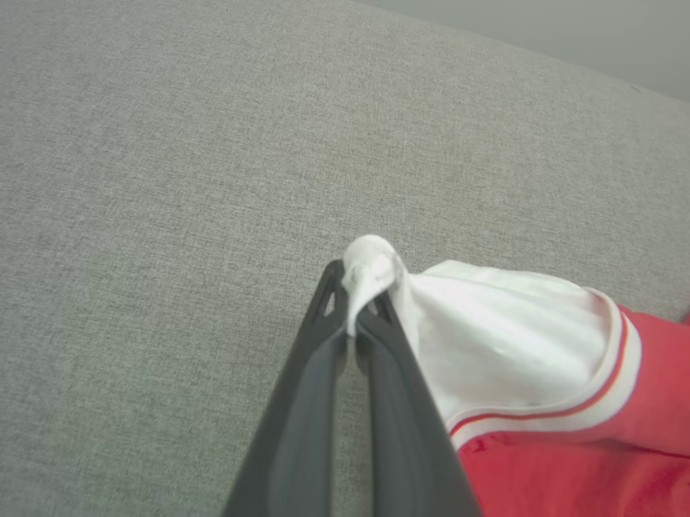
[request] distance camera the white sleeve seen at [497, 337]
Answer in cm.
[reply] 11.3 centimeters.
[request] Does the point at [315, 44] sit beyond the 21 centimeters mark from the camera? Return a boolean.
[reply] True
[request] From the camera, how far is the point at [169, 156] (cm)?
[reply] 19.0 centimeters or so.
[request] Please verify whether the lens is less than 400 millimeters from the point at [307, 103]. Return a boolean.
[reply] True
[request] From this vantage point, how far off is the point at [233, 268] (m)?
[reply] About 0.167 meters.
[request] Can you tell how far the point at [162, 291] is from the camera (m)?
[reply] 0.157 meters, roughly.
